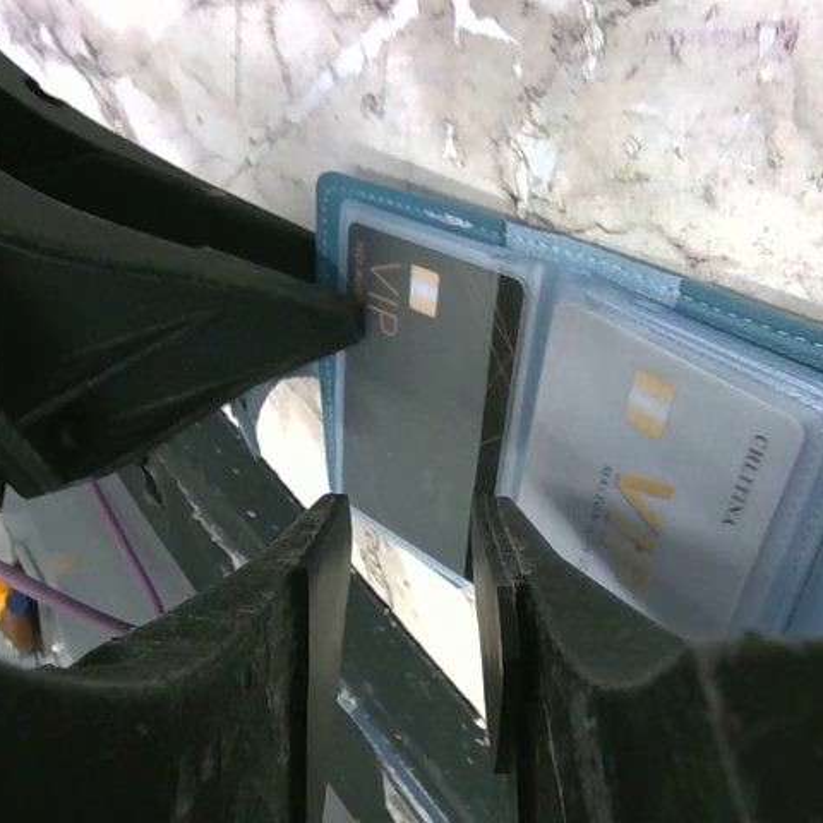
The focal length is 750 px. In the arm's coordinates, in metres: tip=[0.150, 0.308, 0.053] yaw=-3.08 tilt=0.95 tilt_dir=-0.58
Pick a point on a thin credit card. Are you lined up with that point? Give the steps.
Thin credit card: at (662, 455)
Spot straight below the gripper: (507, 469)
Error right in the image ≈ 0.039 m
Error up in the image ≈ 0.018 m
Image right, in the arm's axes = (cos(yaw), sin(yaw)) = (cos(-3.08), sin(-3.08)) = (-0.998, -0.062)
Image up, in the arm's axes = (-sin(yaw), cos(yaw)) = (0.062, -0.998)
Move = error right × image right + error up × image up = 0.039 × (-0.998, -0.062) + 0.018 × (0.062, -0.998) = (-0.038, -0.020) m
Goal = tip + move = (0.150, 0.308) + (-0.038, -0.020) = (0.112, 0.288) m
Distance to move = √((-0.038)² + (-0.020)²) = 0.043 m
Lined up (within 0.02 m)? 0.043 ≥ 0.02, so no
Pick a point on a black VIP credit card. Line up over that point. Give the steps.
Black VIP credit card: at (429, 364)
Spot straight below the gripper: (507, 469)
Error right in the image ≈ -0.026 m
Error up in the image ≈ 0.019 m
Image right, in the arm's axes = (cos(yaw), sin(yaw)) = (cos(-3.08), sin(-3.08)) = (-0.998, -0.062)
Image up, in the arm's axes = (-sin(yaw), cos(yaw)) = (0.062, -0.998)
Move = error right × image right + error up × image up = -0.026 × (-0.998, -0.062) + 0.019 × (0.062, -0.998) = (0.027, -0.017) m
Goal = tip + move = (0.150, 0.308) + (0.027, -0.017) = (0.177, 0.291) m
Distance to move = √(0.027² + (-0.017)²) = 0.032 m
Lined up already (within 0.02 m)? 0.032 ≥ 0.02, so no
